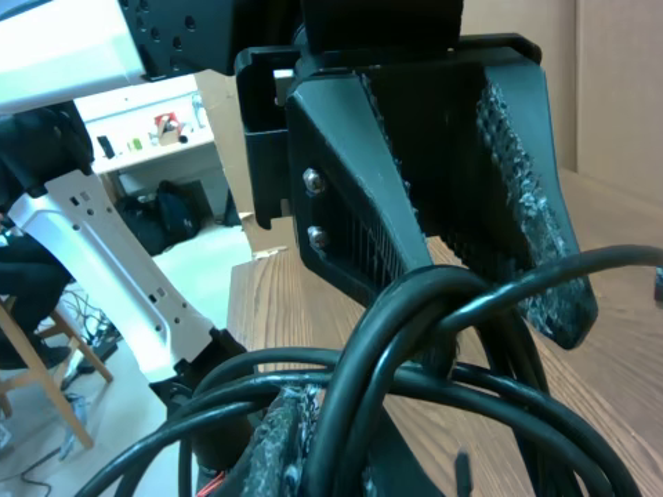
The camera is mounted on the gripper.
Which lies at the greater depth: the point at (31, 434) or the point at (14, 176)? point at (31, 434)
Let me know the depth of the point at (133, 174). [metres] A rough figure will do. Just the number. 3.4
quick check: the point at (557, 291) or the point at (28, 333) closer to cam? point at (557, 291)
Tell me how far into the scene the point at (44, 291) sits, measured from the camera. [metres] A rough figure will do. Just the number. 1.7
